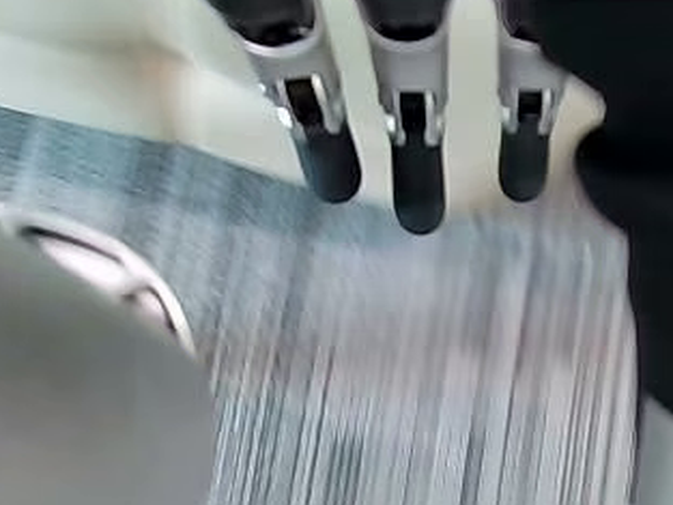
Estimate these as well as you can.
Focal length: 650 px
the point at (459, 231) distance to camera: 0.588m
more distant of the point at (345, 276) / the point at (669, 394): the point at (345, 276)
the point at (497, 478) range from camera: 0.555m
dist the point at (560, 304) to the point at (345, 276): 0.205m
the point at (588, 366) depth (from camera): 0.584m
